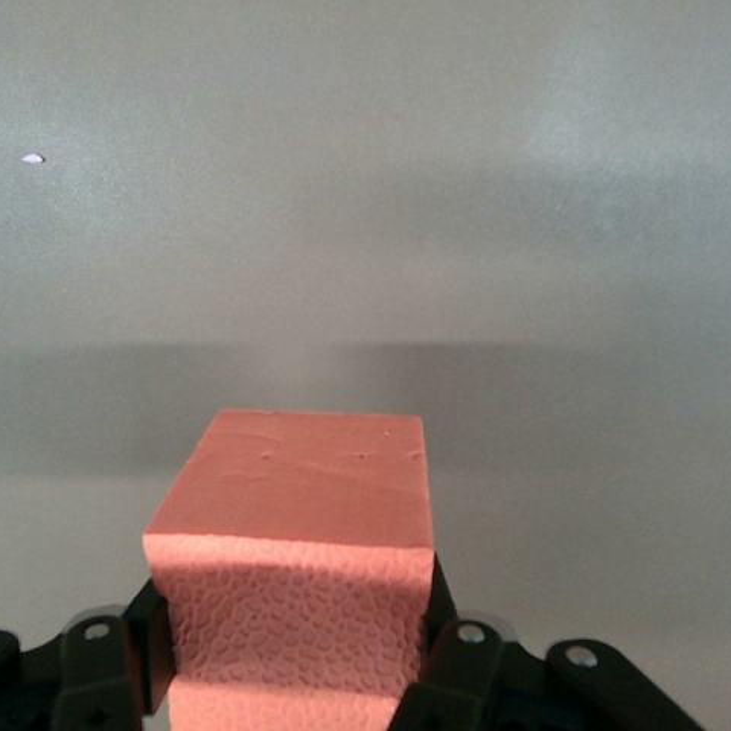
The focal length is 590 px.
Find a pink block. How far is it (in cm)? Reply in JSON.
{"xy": [290, 539], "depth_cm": 12.4}
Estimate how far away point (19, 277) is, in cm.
27.0
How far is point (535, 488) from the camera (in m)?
0.315
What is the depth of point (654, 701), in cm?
9.4
